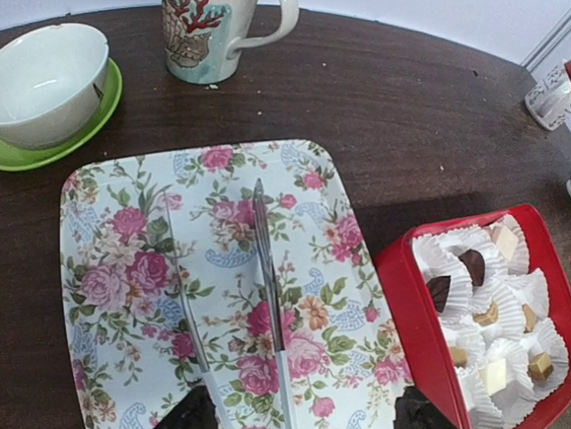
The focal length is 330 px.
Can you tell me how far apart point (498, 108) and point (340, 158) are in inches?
13.74

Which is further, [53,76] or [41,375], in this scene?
[53,76]

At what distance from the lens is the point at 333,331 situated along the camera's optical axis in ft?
0.72

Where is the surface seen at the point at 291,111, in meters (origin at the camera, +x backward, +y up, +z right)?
(-0.309, 0.099, 0.005)

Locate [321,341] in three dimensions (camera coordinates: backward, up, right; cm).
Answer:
(-21.3, -8.6, 2.4)

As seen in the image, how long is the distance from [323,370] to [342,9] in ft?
1.68

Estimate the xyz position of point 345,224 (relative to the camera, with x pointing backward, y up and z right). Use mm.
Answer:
(-252, -8, 46)

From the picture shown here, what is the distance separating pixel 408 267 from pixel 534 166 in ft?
1.22

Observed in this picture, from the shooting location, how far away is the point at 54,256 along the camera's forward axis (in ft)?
0.64

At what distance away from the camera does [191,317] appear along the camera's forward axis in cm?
19.7

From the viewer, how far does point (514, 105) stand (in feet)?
1.55

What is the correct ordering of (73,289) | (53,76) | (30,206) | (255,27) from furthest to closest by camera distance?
(255,27)
(53,76)
(30,206)
(73,289)

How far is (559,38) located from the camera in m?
0.53

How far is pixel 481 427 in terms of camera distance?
19.1 cm

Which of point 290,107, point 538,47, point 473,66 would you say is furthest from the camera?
point 538,47

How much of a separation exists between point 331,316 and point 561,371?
9.81 inches

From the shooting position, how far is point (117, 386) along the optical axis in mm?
168

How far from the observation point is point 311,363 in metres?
0.20

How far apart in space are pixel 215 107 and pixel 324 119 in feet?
0.35

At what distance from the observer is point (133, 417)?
0.529 ft

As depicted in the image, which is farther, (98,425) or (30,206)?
(30,206)

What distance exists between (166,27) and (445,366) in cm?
34.0

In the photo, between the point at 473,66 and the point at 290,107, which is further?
the point at 473,66
